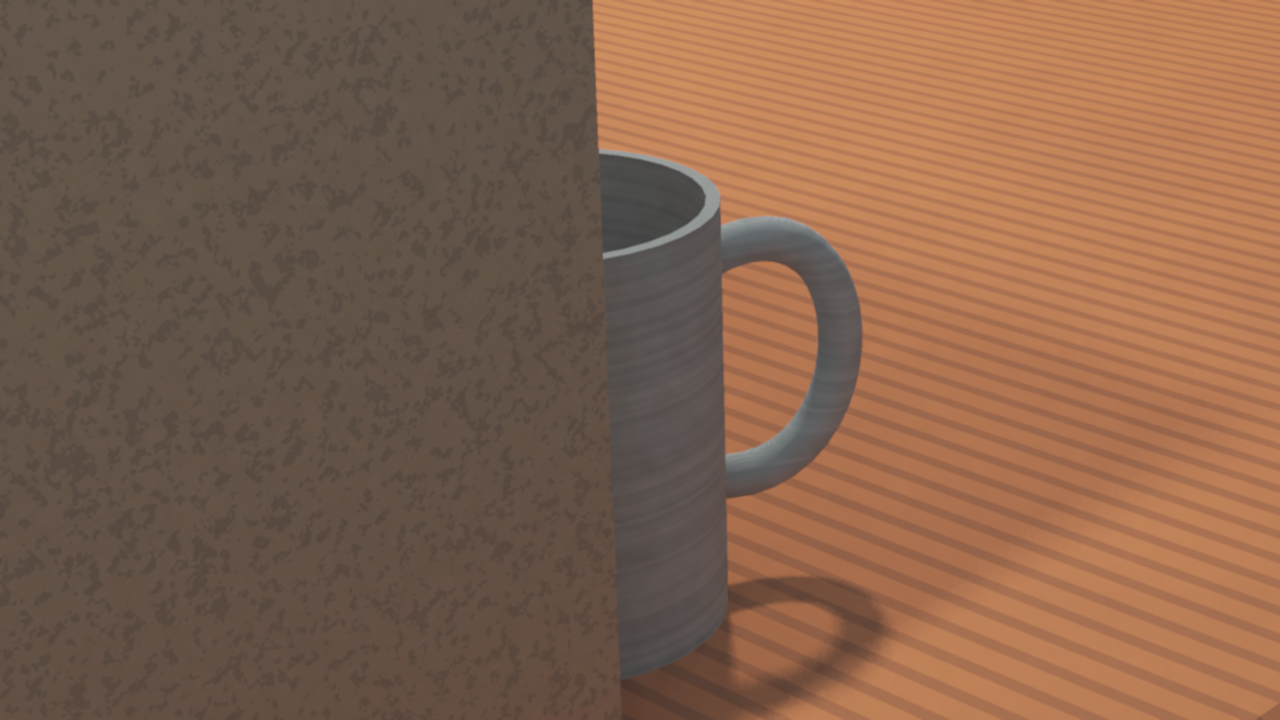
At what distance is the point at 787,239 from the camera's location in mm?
514

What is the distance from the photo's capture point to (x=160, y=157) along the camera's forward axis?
350 millimetres

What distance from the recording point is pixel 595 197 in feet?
1.328

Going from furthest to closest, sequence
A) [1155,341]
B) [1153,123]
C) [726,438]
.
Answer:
1. [1153,123]
2. [1155,341]
3. [726,438]

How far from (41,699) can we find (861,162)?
50.1cm

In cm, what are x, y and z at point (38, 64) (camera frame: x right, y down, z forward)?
(-8.4, -4.1, 33.4)

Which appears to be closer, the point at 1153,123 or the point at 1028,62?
the point at 1153,123

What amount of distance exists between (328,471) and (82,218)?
6.4 cm

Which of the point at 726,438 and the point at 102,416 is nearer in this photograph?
the point at 102,416

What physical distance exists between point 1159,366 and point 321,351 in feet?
1.071

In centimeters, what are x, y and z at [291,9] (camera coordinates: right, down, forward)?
(-5.2, -5.3, 35.7)

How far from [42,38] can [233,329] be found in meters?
0.056

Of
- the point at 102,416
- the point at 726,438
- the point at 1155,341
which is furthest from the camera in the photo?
the point at 1155,341

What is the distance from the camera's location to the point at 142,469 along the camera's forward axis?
36.3 cm

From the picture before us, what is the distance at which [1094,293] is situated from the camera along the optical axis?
695 mm

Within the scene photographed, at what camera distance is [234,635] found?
382 mm

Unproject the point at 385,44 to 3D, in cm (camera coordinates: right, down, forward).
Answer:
(-3.9, -4.9, 36.9)

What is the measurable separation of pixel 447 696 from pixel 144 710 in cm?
6.0

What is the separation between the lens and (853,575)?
1.758ft

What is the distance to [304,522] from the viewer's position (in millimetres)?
385

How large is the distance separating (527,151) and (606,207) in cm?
13.6

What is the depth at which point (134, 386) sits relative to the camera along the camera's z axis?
1.174ft
